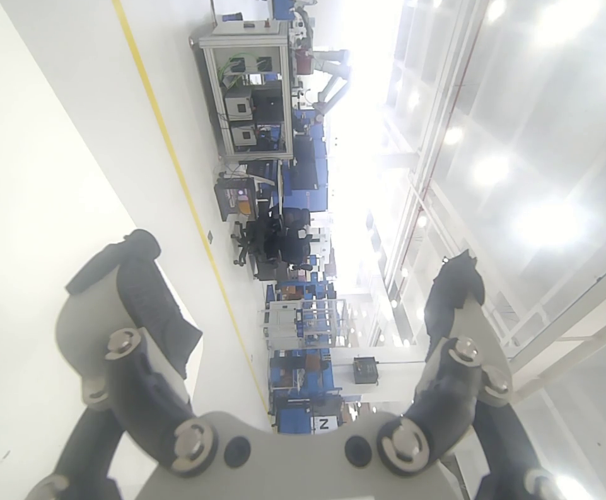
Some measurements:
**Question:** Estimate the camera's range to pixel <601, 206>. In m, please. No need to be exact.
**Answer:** 3.7 m

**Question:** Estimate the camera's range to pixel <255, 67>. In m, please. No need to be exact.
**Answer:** 2.8 m

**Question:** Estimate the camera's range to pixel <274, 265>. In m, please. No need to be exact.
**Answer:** 4.6 m

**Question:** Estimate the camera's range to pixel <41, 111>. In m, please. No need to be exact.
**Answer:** 0.4 m

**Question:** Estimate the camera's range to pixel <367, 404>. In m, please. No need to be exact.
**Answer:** 6.6 m

